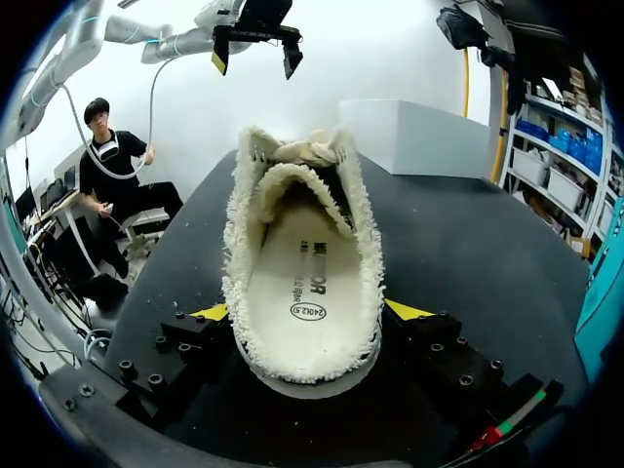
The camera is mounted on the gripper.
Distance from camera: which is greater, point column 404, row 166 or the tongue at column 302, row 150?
point column 404, row 166
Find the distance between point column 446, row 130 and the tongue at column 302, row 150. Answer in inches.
12.9 inches
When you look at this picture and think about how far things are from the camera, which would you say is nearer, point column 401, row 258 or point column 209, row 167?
point column 401, row 258
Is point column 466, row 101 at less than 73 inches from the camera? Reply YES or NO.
YES
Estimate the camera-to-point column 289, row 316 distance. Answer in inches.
3.5 inches
